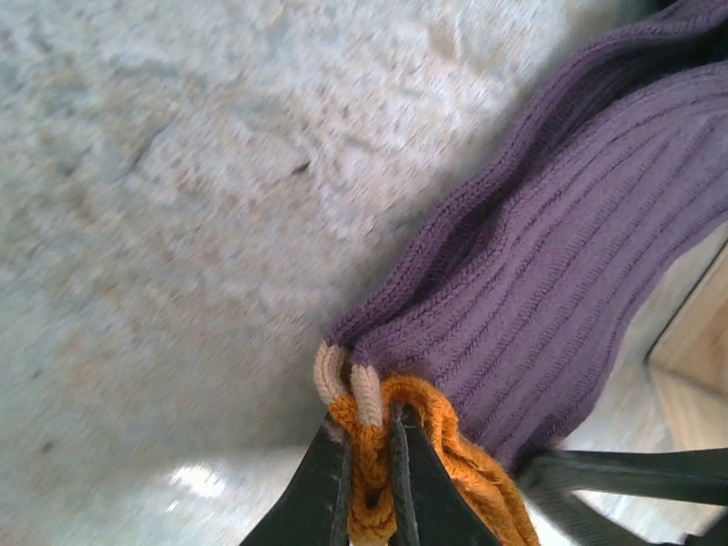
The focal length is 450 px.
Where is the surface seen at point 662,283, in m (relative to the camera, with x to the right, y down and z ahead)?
(0.115, 0.003, 0.169)

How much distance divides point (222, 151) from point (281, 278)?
2.4cm

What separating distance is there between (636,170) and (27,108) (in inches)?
4.92

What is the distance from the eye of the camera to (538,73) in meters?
0.10

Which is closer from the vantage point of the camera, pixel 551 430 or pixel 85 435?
pixel 85 435

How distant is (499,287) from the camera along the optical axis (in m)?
0.10

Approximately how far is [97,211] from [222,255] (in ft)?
0.06

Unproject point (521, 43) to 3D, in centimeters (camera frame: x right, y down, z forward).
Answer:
(3.3, -4.8, 9.2)

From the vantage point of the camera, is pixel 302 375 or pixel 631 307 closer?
pixel 302 375

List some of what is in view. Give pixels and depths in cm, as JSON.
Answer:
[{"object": "purple sock", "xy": [547, 284], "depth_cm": 11.2}, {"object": "orange cuff", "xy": [454, 453], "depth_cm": 9.7}]

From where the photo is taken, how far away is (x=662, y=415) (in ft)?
0.72

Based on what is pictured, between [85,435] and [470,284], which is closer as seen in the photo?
[85,435]

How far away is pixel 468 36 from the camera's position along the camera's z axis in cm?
8.4

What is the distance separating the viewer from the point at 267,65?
6.6 cm

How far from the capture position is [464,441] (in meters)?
0.10

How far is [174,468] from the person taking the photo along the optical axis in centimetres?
8.0

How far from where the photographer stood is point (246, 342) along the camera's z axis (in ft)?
0.26

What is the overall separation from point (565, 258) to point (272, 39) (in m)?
0.09
